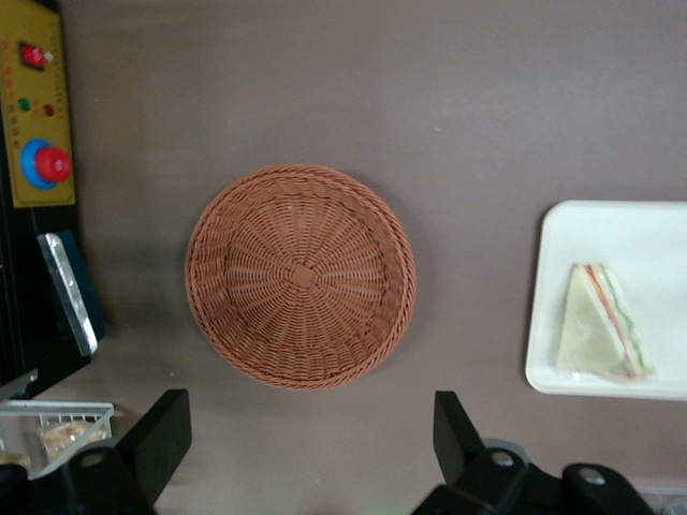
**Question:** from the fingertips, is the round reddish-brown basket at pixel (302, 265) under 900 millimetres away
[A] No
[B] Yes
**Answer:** B

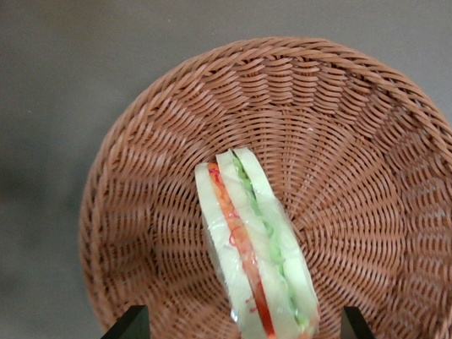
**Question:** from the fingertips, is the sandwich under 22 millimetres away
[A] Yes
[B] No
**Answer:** B

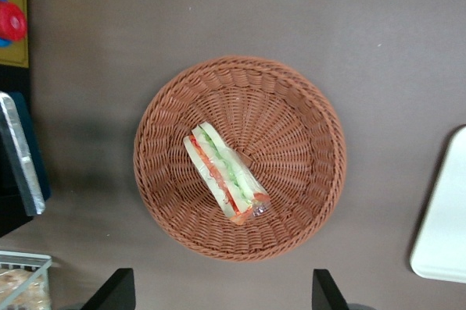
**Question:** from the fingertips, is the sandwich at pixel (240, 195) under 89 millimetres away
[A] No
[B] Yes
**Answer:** A

